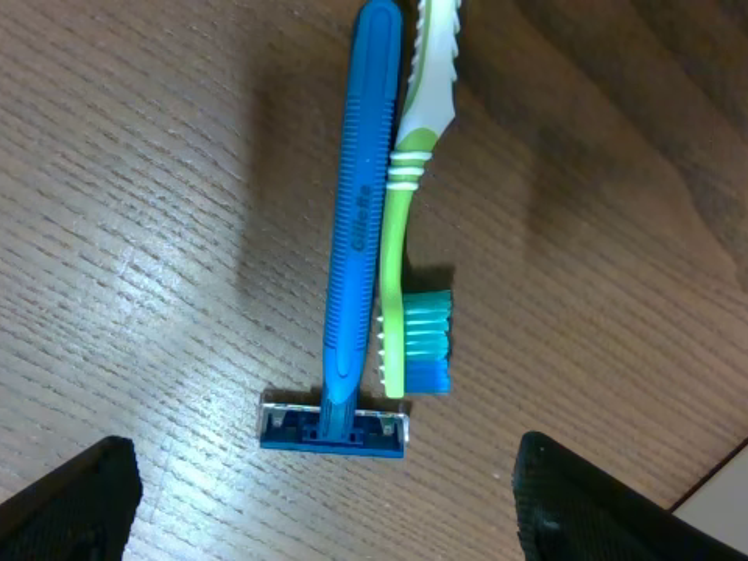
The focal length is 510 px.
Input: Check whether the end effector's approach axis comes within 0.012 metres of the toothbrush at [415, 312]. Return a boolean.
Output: False
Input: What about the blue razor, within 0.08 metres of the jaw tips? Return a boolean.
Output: True
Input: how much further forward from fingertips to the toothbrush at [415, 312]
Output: 0.039 metres.
